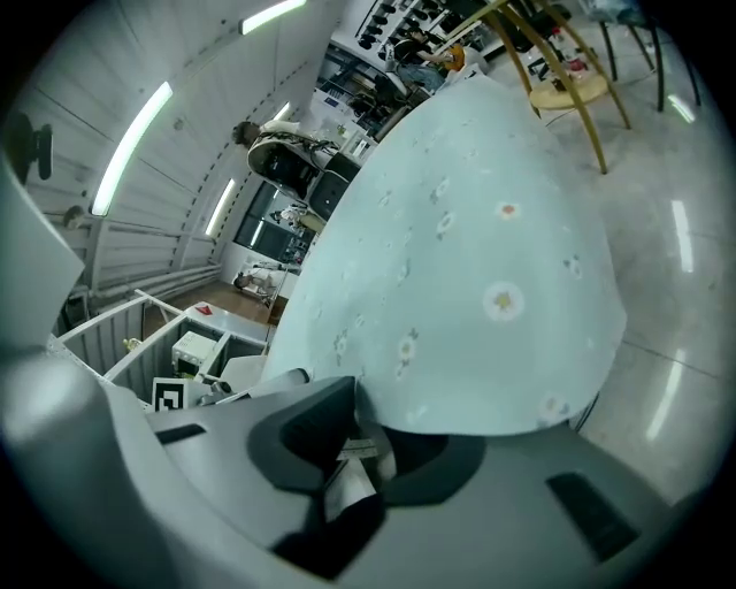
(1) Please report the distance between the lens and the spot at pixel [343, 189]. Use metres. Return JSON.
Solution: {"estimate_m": 1.04}
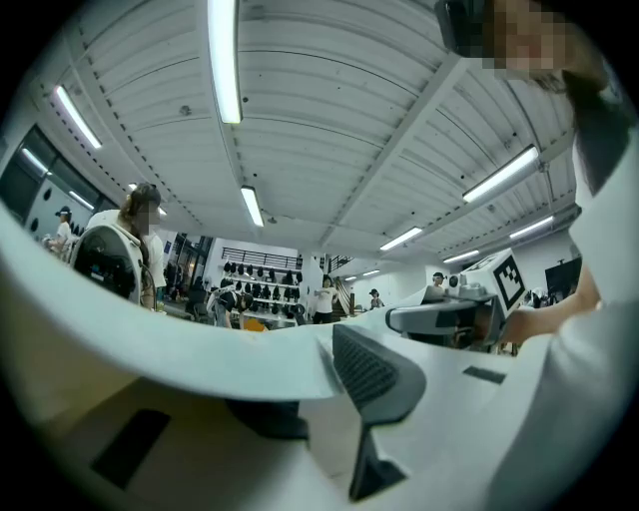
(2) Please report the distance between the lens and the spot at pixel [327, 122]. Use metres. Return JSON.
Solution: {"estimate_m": 1.31}
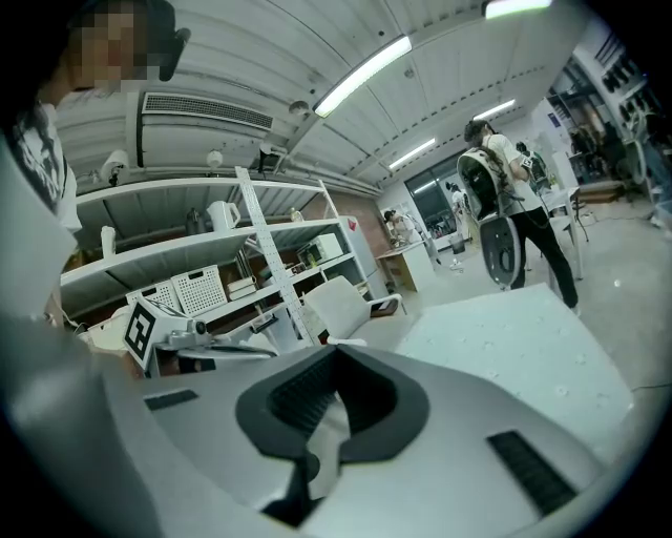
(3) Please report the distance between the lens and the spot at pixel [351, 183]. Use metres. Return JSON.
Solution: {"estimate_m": 3.31}
